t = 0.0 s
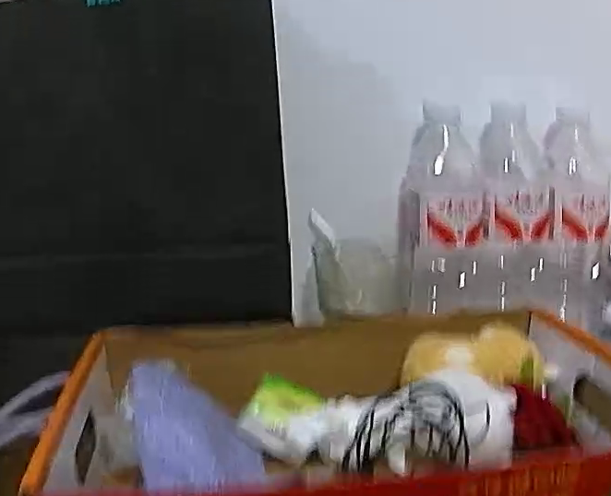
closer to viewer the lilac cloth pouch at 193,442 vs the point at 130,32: lilac cloth pouch at 193,442
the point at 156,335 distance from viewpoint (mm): 472
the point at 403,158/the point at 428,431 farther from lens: point at 403,158
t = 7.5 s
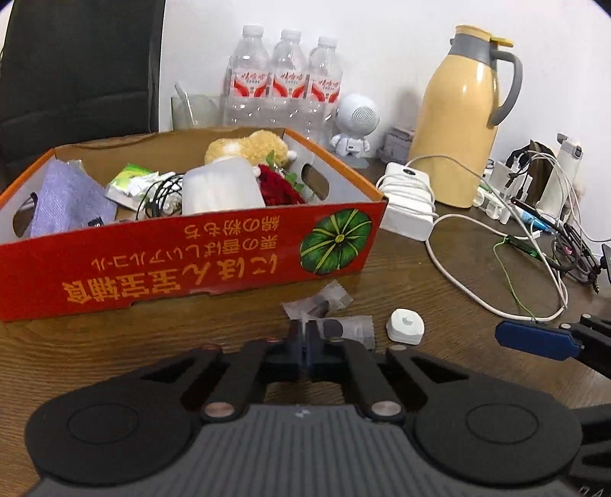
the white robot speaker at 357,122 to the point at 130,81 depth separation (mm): 198
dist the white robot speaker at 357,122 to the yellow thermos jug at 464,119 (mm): 184
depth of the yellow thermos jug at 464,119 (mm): 346
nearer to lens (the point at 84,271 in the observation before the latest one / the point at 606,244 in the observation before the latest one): point at 84,271 in the observation before the latest one
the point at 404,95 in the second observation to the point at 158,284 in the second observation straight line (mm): 589
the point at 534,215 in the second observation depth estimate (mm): 421
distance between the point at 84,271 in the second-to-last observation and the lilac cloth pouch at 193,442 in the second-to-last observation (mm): 189
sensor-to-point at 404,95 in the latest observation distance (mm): 516
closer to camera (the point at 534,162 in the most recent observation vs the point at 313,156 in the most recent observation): point at 313,156 in the most recent observation
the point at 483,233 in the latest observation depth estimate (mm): 371
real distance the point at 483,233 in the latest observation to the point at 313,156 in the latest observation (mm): 279
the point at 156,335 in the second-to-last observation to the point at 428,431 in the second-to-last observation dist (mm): 206
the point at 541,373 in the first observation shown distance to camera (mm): 458
